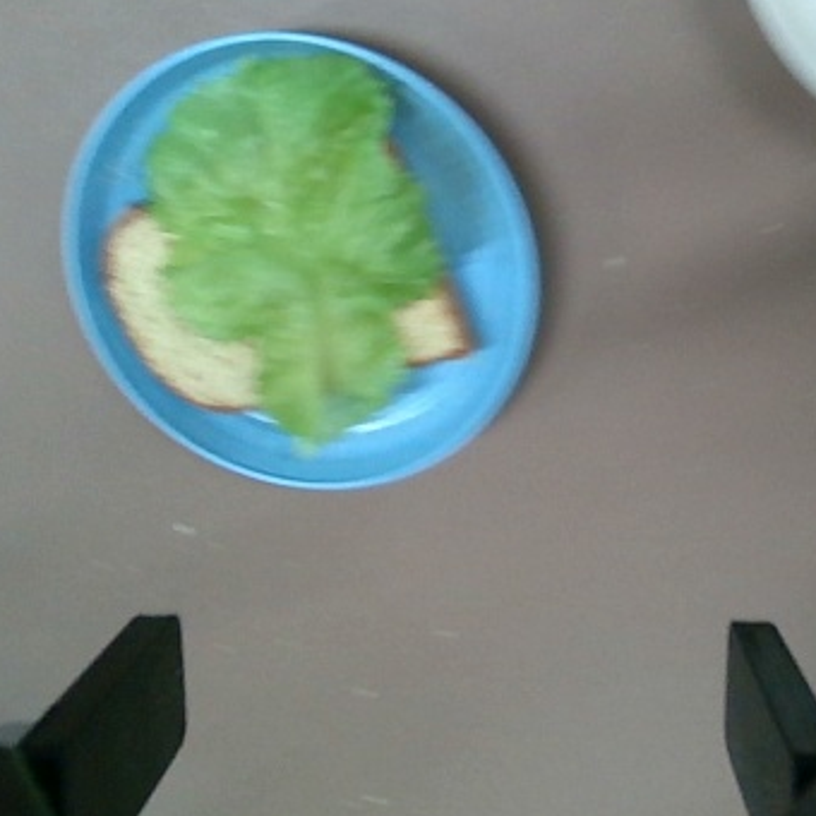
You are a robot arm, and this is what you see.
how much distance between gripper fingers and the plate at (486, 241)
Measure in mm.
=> 230
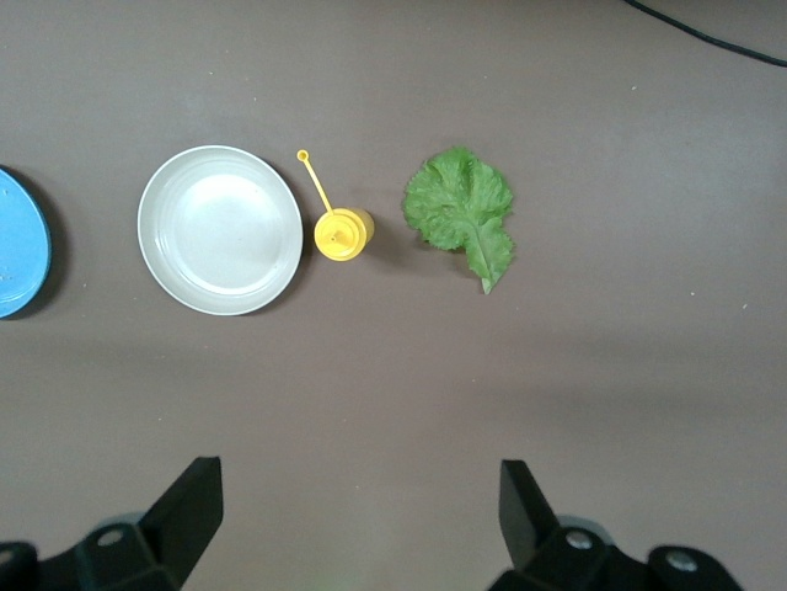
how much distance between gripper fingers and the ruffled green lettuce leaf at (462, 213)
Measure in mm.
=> 426
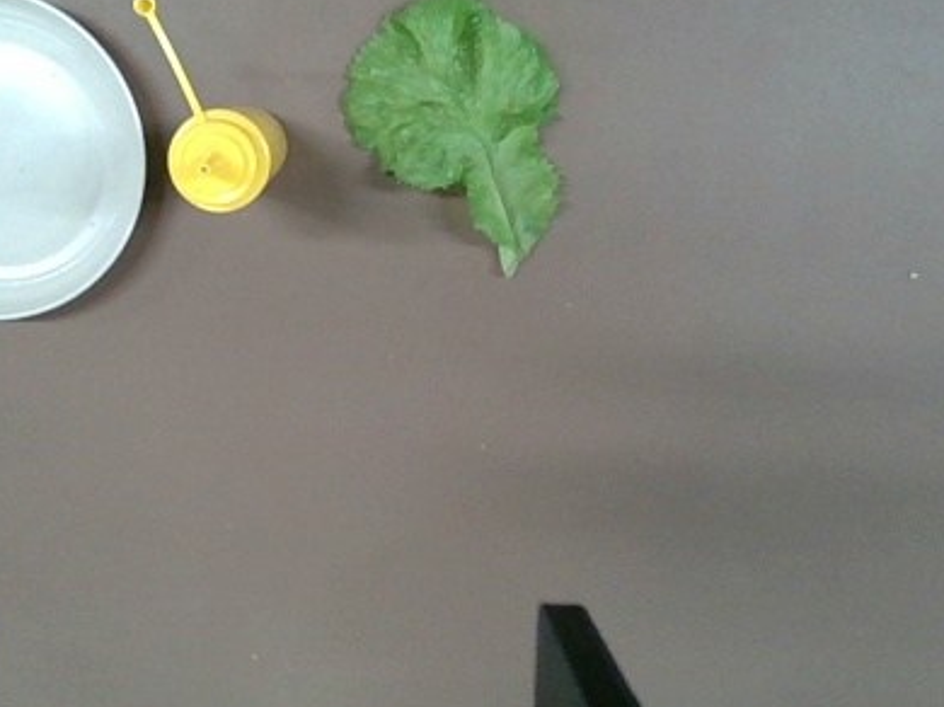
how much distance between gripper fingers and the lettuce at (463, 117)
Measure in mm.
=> 427
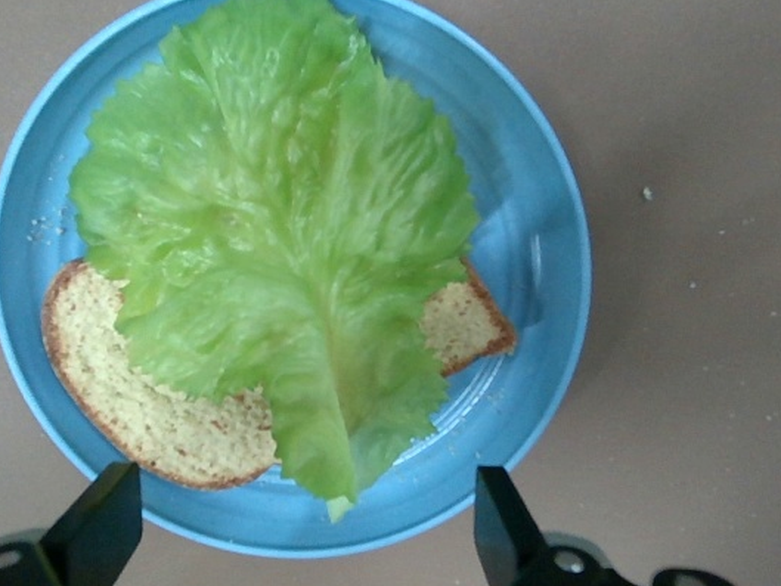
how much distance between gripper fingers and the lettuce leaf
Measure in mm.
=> 70
